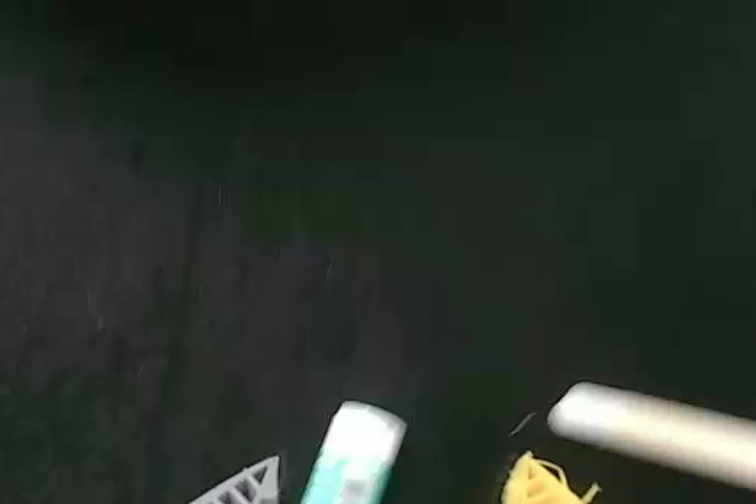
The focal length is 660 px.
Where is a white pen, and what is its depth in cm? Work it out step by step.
Pixel: (675, 433)
Edges: (670, 466), (690, 405)
Size in the image = √((690 − 670)² + (466 − 405)²) = 64 px
True size ≈ 1.9 cm
Distance from the camera = focal length × true size / size in the image = 660 × 1.9 / 64 = 19.6 cm
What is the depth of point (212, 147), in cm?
23.2
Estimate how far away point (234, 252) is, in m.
0.22
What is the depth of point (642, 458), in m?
0.20
